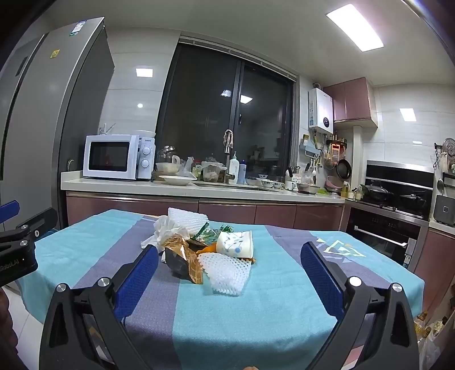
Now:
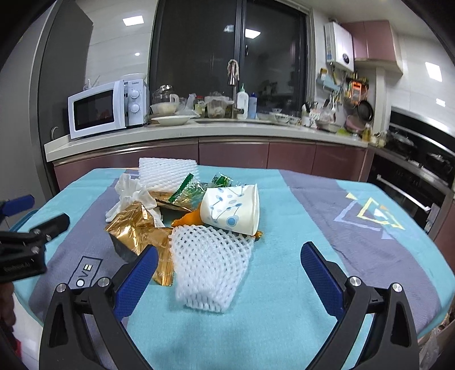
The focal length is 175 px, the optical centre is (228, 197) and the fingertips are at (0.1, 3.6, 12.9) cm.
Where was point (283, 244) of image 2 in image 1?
[270, 266]
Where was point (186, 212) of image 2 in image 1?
[205, 246]
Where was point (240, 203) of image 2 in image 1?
[241, 240]
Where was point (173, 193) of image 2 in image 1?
[195, 234]
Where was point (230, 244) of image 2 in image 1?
[237, 263]
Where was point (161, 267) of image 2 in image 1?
[194, 274]
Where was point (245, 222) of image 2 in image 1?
[246, 251]
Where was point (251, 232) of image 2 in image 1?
[250, 256]
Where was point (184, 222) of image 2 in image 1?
[206, 251]
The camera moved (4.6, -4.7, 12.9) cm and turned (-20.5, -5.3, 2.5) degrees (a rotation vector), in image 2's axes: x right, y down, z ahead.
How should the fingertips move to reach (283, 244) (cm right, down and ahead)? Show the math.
Match in image 1: (270, 266)
Lens distortion: too large to triangulate
Depth ≈ 20.9 cm
Right of the camera ≈ 7.0 cm
Down from the camera ≈ 6.1 cm
From the fingertips = (right, down, depth) − fingertips = (7.0, 6.1, 20.9) − (0.1, 3.6, 12.9) = (6.9, 2.5, 8.0) cm
Between the fingers? no
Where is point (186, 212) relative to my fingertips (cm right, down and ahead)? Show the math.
Match in image 1: (205, 246)
Lens distortion: small
Corrected for the turn = (205, 246) rotated by (20.5, 5.3, -2.5) degrees = (223, 183)
Disparity in x = 223 − 186 = 37 px
Pixels from centre = 223 − 228 = -5 px
Depth = (focal length × move right − pixels from centre × move ahead) ÷ disparity = (175 × 4.6 − (-5) × 12.9) ÷ 37 = (805 − (-64.5)) ÷ 37 = 869.5 ÷ 37 = 23.5 cm
Right of the camera = (x − centre x) × depth ÷ focal length = (186 − 228) × 23.5 ÷ 175 = -5.6 cm
Down from the camera = (y − centre y) × depth ÷ focal length = (212 − 197) × 23.5 ÷ 175 = 2.0 cm
From the fingertips = (right, down, depth) − fingertips = (-5.6, 2.0, 23.5) − (0.1, 3.6, 12.9) = (-5.7, -1.6, 10.6) cm
Between the fingers? no
